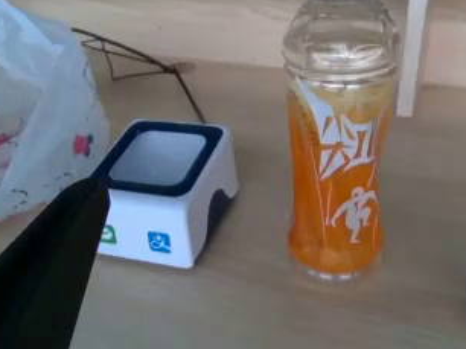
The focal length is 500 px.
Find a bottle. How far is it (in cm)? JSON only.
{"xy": [340, 48], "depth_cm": 26.4}
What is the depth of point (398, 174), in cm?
50.8
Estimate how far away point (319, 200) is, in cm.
31.9
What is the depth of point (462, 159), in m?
0.52
